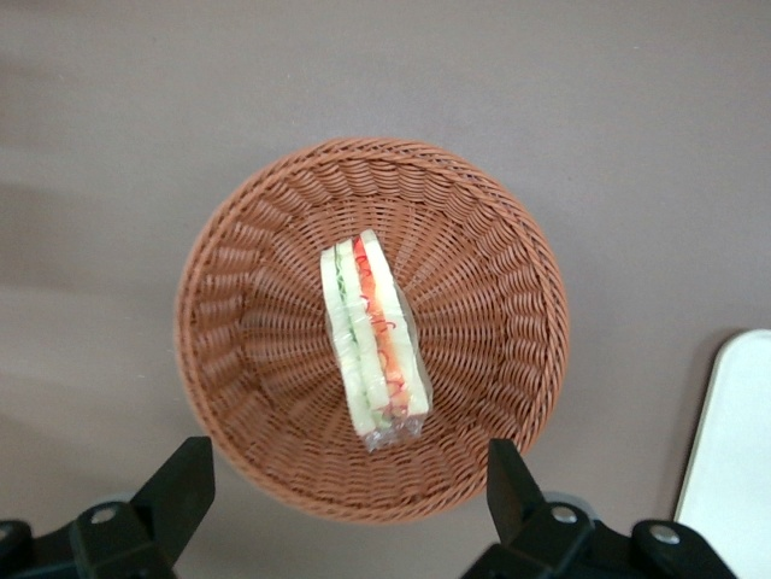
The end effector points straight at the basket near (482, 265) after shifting 90mm right and 40mm up.
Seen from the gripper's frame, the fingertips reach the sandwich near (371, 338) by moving 2mm right, 2mm up and 141mm forward.
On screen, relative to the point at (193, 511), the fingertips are higher.
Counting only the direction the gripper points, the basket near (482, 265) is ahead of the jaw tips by 226mm.
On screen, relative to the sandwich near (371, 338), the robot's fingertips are lower.
